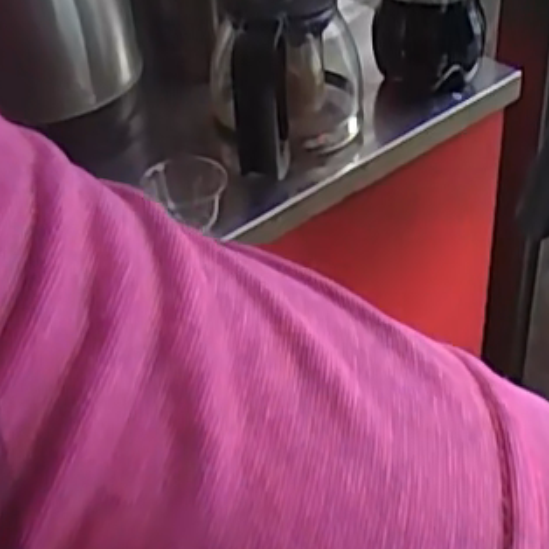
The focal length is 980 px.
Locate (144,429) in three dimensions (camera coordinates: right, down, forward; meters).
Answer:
(-0.019, 0.023, 0.150)

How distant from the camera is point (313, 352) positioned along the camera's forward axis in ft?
0.548

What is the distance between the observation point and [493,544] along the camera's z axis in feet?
0.506

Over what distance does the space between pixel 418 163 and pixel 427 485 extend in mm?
618

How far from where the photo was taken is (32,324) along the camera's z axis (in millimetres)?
148

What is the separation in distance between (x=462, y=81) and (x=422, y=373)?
613 millimetres

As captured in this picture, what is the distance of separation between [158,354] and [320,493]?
0.033 metres

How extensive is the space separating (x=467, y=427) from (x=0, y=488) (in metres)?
0.075

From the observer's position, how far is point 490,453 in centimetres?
16.4

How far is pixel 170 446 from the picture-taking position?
0.493 feet

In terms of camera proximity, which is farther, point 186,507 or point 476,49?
point 476,49

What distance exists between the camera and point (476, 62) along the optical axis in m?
0.753

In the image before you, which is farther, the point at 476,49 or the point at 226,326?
the point at 476,49

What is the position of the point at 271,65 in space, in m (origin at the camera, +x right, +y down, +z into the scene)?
(-0.002, -0.128, 0.592)

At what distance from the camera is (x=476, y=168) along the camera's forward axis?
778mm

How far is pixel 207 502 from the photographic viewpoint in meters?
0.148

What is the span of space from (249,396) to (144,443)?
0.018 m

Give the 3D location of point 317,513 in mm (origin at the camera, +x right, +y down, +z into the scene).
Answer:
(7, 36, 152)

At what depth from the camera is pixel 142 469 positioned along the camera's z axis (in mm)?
149

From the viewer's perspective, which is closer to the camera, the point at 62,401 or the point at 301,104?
the point at 62,401
